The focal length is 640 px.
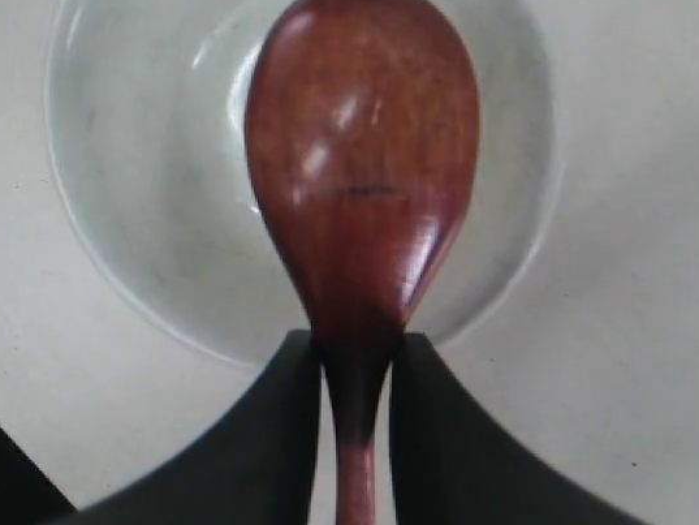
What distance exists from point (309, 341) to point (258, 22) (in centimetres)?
12.4

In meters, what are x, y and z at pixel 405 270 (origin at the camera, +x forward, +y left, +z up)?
(0.108, -0.009, -0.001)

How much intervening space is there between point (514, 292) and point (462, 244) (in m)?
0.041

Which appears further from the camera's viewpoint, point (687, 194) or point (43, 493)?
point (43, 493)

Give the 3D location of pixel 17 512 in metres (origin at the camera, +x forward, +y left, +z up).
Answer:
(0.269, 0.135, -0.101)

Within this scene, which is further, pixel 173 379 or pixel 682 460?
pixel 173 379

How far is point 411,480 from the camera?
0.093 m

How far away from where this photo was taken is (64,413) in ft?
0.823

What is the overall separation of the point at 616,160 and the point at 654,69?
0.028m

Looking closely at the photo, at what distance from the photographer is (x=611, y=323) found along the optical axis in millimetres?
206

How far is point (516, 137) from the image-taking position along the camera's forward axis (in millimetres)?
160

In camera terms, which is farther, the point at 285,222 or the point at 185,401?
the point at 185,401

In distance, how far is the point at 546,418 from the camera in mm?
218

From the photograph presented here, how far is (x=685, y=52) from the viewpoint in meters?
0.183

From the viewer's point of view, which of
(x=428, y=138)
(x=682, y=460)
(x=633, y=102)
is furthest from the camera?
(x=682, y=460)

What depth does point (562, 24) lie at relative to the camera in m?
0.186

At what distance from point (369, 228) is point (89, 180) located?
0.100m

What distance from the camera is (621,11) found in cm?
18.2

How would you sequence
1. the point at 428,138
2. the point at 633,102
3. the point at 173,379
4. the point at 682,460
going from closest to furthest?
the point at 428,138
the point at 633,102
the point at 682,460
the point at 173,379

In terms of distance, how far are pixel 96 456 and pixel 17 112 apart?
13.2cm

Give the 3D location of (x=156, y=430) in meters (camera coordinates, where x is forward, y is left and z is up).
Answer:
(0.245, 0.072, -0.063)

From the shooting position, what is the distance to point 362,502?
0.406ft

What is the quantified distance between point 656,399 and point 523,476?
6.24 inches
